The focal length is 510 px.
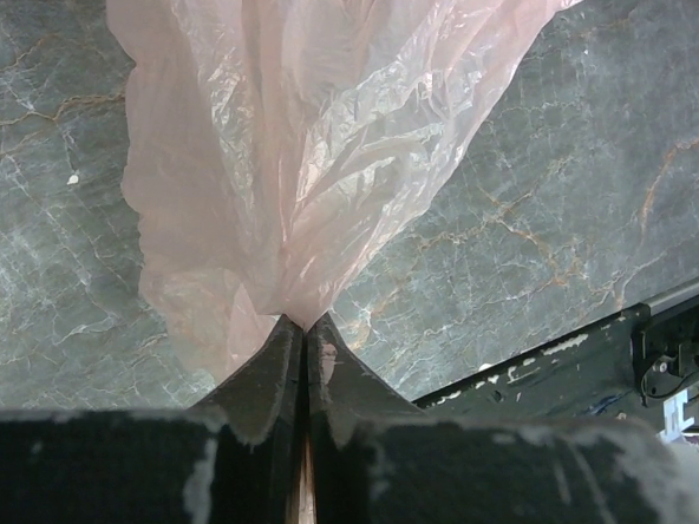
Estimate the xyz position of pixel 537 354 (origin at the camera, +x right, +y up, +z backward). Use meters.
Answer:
(0.130, -0.064, -0.365)

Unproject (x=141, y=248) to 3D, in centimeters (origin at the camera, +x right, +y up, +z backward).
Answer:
(-9.4, 0.6, -22.2)

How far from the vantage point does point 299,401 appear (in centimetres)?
8.9

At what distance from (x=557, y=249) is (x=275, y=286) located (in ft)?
0.94

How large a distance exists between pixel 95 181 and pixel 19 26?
66 mm

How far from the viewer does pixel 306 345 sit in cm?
11.3

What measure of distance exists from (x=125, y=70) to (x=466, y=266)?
0.720 ft

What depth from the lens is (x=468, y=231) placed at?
0.32 meters

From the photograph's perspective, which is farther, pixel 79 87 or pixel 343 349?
pixel 79 87

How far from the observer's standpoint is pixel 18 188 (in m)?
0.20

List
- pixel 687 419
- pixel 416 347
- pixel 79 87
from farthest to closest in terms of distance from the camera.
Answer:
1. pixel 687 419
2. pixel 416 347
3. pixel 79 87

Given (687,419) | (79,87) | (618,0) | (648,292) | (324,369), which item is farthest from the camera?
(687,419)

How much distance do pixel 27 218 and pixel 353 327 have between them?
0.17 m

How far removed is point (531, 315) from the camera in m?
0.36

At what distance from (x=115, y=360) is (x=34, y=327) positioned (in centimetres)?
3.6

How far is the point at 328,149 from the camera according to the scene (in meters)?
0.13

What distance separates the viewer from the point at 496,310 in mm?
340

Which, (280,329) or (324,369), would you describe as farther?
(280,329)

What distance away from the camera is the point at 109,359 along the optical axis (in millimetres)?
221

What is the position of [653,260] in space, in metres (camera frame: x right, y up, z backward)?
(0.241, 0.002, -0.423)

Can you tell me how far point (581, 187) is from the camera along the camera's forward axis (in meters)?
0.37

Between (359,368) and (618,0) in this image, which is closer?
(359,368)

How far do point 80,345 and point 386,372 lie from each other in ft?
0.54
